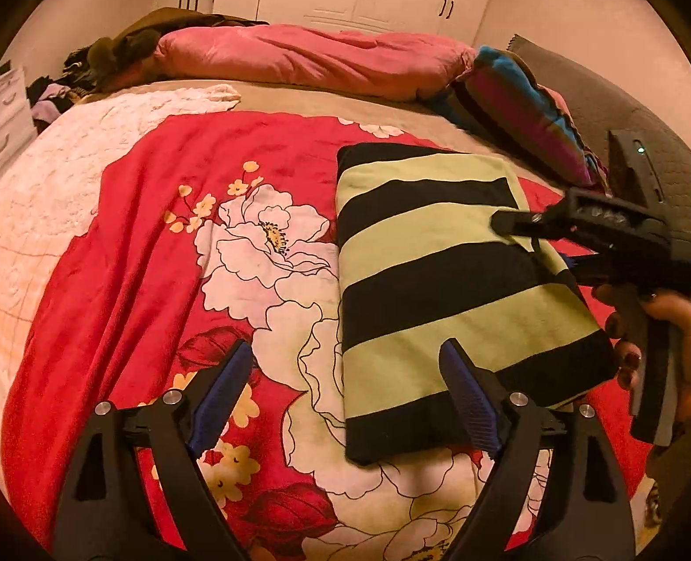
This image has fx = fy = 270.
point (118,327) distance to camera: 0.14 metres
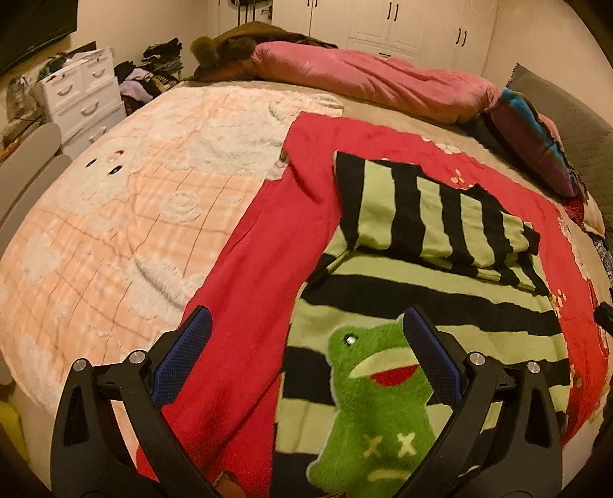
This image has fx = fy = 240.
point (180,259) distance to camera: 0.24 metres
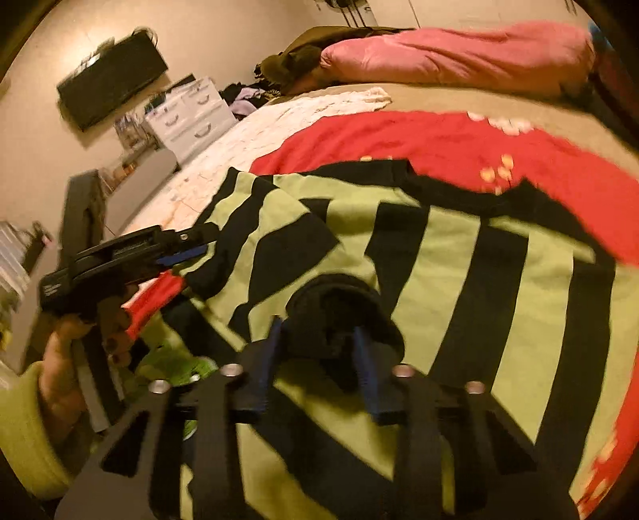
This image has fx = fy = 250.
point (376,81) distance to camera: 0.59 metres
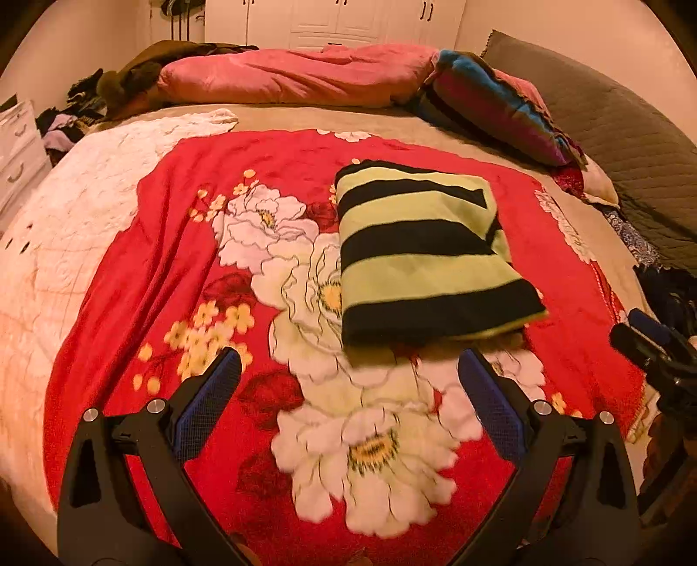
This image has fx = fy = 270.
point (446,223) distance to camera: 0.26 metres
